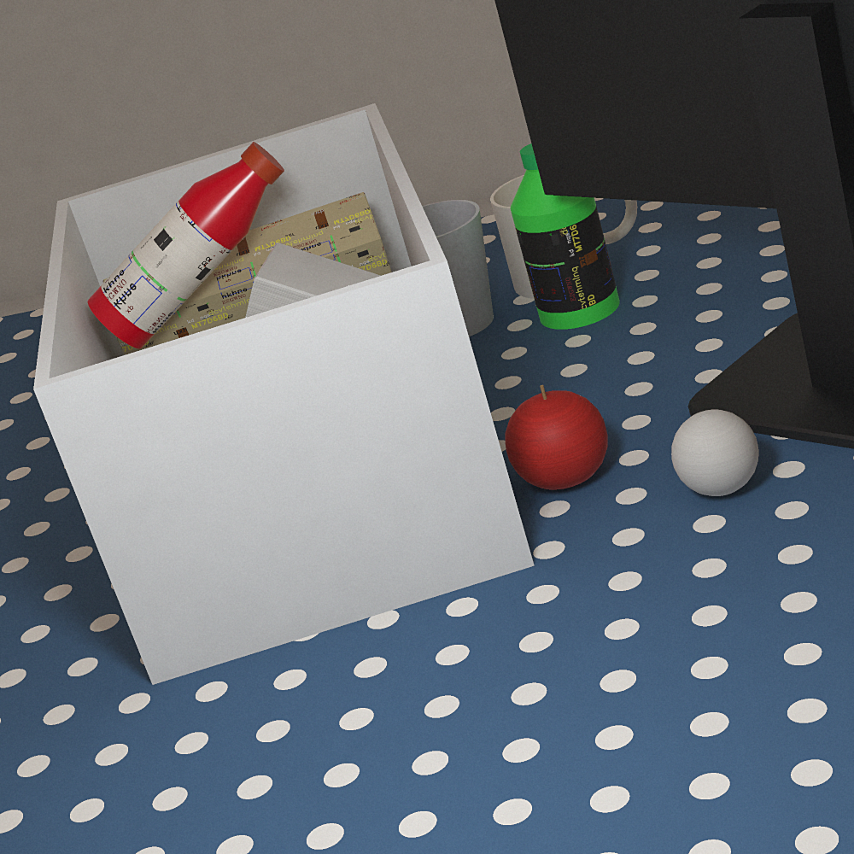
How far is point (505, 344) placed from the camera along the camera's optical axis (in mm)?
1560

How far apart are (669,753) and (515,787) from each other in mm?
86

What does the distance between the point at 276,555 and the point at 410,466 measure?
4.07 inches

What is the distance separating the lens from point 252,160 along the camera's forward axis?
132.9cm

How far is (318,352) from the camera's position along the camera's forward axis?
115.5 centimetres

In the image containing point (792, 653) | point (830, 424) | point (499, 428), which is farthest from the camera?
point (499, 428)

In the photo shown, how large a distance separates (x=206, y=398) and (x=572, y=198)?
1.521 feet

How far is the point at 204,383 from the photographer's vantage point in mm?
1153

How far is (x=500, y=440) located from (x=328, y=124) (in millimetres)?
287

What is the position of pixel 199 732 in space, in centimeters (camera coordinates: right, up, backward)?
(-14.0, -18.8, -116.8)

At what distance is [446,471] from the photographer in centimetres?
120.0

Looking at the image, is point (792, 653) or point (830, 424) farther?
point (830, 424)

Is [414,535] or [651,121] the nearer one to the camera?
[414,535]

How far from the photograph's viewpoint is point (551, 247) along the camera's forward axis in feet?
4.990

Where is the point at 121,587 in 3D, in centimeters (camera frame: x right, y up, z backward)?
(-19.3, -10.2, -120.1)

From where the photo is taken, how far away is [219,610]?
121.8 centimetres

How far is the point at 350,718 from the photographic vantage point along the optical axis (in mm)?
1137
